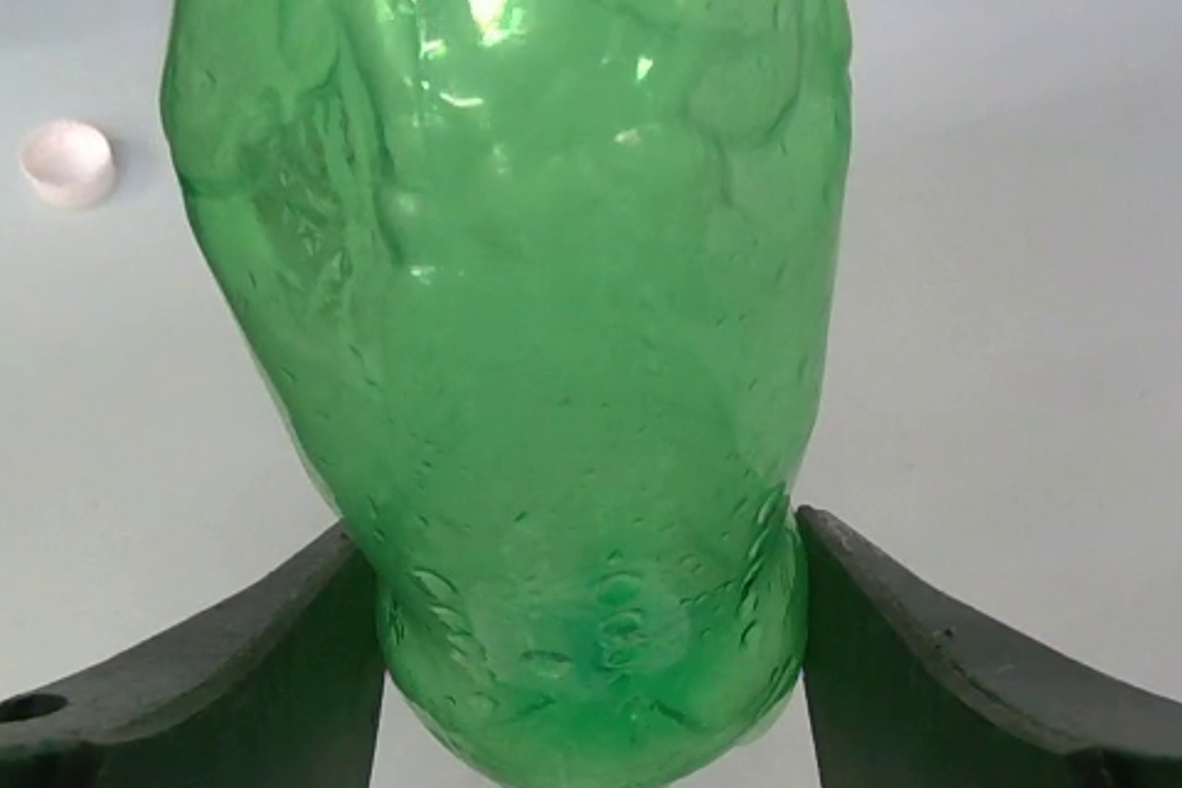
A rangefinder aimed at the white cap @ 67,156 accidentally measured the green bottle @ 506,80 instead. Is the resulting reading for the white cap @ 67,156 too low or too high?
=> Too low
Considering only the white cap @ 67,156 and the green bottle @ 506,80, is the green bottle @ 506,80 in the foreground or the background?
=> The foreground
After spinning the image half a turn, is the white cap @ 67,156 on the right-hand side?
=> Yes
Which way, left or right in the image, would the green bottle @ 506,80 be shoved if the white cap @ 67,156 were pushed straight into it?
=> Right
